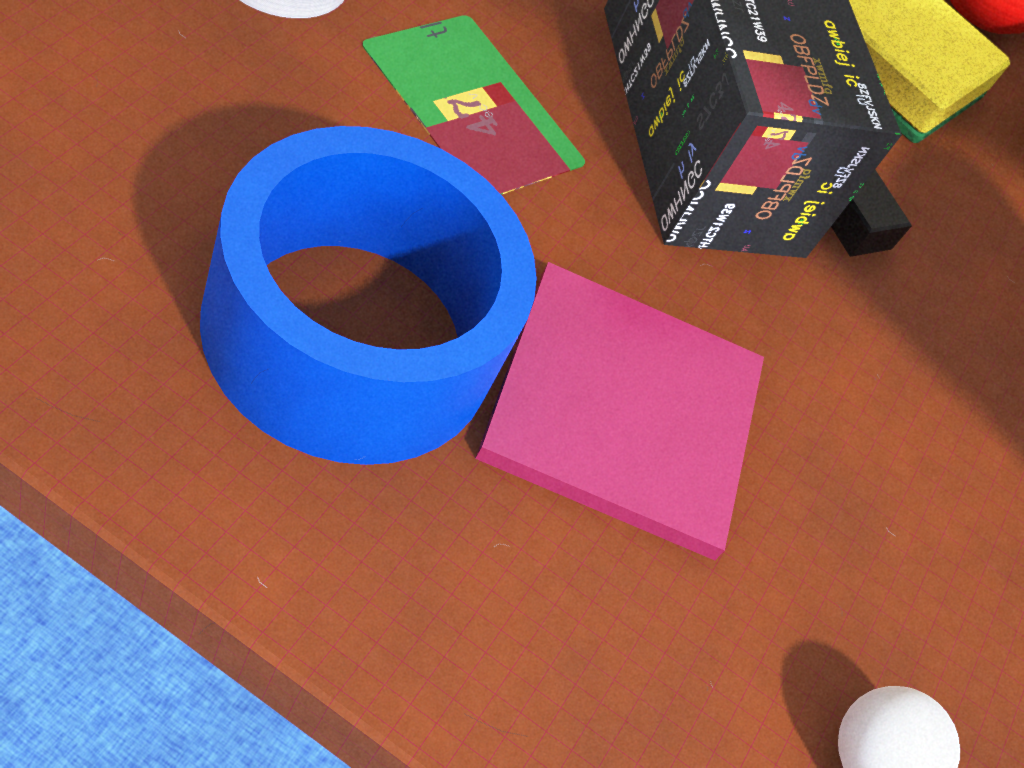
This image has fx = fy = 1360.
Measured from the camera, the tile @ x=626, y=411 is 18.2 inches away.
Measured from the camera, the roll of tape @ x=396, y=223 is 18.2 inches away.
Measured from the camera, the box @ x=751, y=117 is 18.4 inches away.
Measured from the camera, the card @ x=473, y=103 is 20.9 inches away.
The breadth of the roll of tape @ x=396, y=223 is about 3.7 inches.
